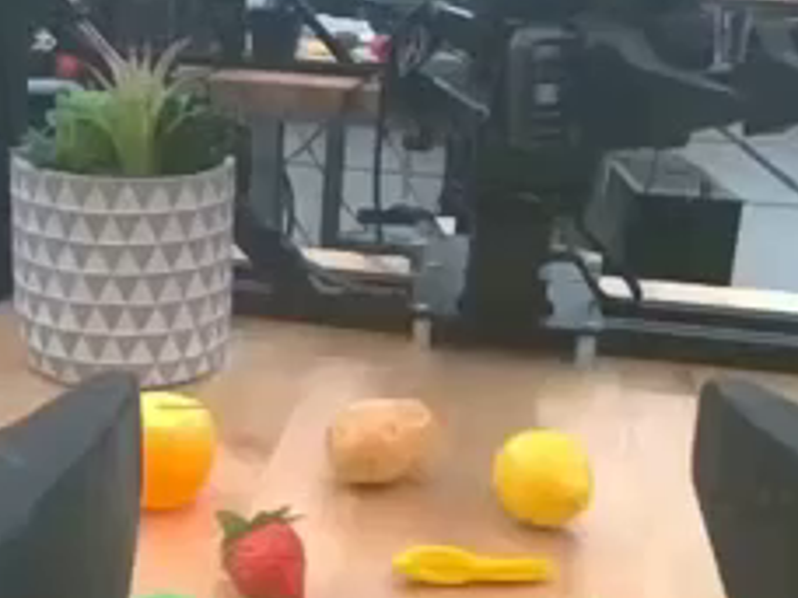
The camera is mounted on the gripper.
Prompt: Someone meant to say 'the left one' of the round fruit located at column 544, row 480 and the orange located at column 180, row 424, as the camera sees them, but said 'the right one' by mistake. Which did they intend, the orange located at column 180, row 424 or the round fruit located at column 544, row 480?
Response: the orange

Prompt: An instruction says 'move ___ from the orange located at column 180, row 424 to reach the round fruit located at column 544, row 480' in the camera's view. Which word would make it wrong, left or right?
Response: left

